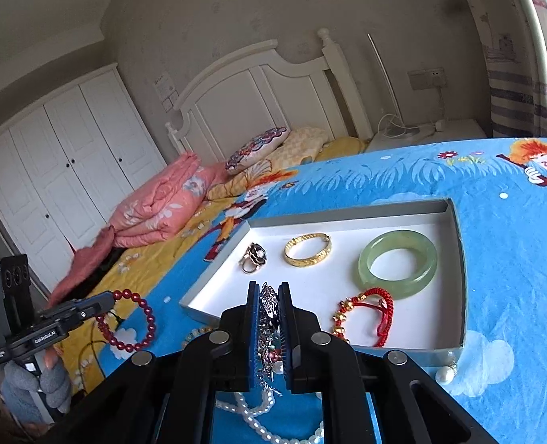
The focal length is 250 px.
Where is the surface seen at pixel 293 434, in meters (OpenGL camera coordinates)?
(0.016, -0.152, -0.128)

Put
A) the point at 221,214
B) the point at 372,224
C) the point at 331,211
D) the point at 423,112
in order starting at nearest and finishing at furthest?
the point at 372,224, the point at 331,211, the point at 221,214, the point at 423,112

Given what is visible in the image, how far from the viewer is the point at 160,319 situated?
316mm

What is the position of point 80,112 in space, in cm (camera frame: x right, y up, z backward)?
(-173.8, 102.0, -156.9)

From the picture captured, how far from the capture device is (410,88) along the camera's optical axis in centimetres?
85.0

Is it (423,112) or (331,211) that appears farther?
(423,112)

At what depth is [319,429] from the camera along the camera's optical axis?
12.4cm

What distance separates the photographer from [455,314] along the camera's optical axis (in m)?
0.14

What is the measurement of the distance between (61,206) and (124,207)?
1.01 metres

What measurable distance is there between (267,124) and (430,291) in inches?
53.51

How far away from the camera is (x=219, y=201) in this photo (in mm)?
1215

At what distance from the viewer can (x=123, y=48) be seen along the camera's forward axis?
1.58 meters

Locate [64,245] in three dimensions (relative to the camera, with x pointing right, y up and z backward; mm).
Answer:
(-1772, -187, -1530)

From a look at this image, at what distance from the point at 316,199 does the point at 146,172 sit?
2.20 meters

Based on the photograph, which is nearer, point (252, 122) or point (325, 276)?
point (325, 276)

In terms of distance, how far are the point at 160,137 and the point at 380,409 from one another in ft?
8.10

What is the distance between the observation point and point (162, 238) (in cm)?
110.6

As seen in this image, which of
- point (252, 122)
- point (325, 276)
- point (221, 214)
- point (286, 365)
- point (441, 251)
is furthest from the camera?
point (252, 122)

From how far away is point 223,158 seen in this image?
68.88 inches

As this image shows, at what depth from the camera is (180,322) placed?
292 mm

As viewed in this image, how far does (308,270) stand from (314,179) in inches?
10.31

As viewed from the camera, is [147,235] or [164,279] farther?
[147,235]

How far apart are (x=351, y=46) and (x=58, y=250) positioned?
247.3 cm
